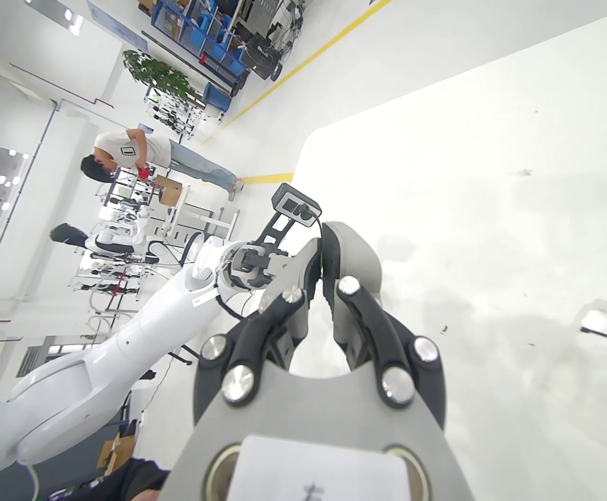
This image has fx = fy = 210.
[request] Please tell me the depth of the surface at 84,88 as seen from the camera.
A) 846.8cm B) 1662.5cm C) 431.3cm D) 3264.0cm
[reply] C
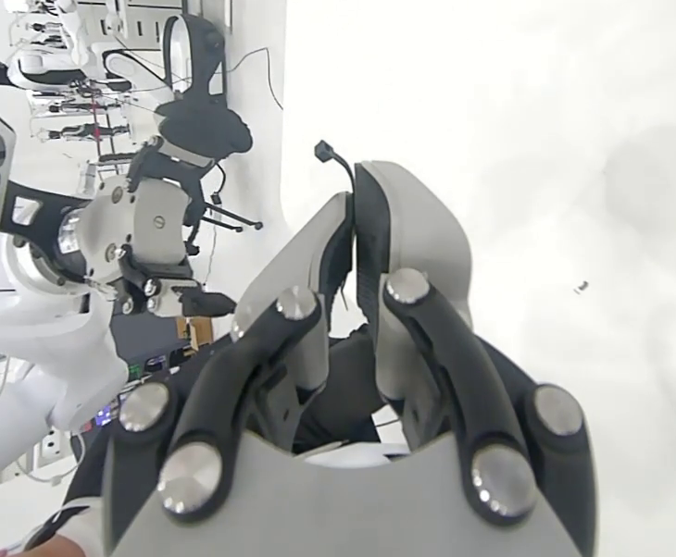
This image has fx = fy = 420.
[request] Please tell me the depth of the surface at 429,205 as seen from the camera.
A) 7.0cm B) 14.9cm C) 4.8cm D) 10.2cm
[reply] D
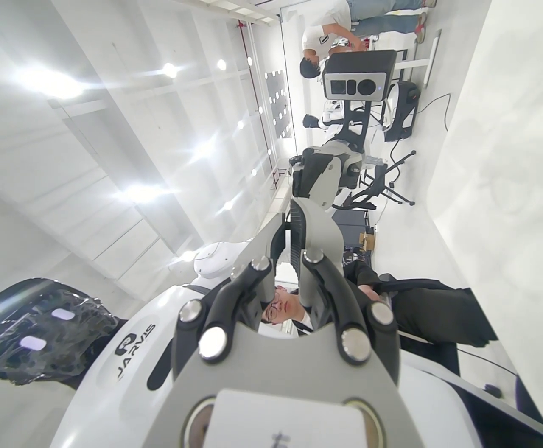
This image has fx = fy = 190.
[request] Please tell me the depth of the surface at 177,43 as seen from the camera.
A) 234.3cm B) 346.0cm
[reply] B
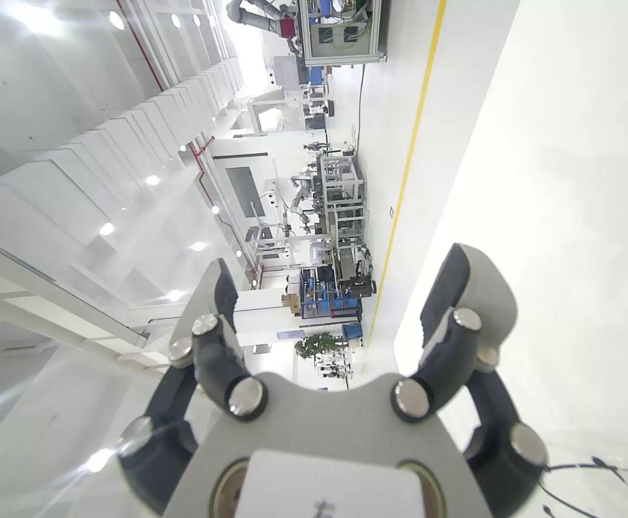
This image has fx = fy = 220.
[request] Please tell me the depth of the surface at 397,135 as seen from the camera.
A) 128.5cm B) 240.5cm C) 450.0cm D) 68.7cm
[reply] B
